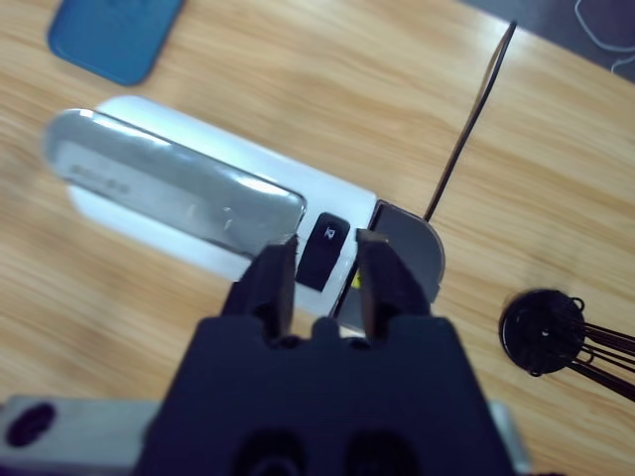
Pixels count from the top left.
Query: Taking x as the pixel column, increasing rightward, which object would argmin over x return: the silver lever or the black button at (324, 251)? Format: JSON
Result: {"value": "the silver lever"}
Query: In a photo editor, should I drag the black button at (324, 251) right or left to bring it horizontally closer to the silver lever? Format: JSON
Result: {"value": "left"}
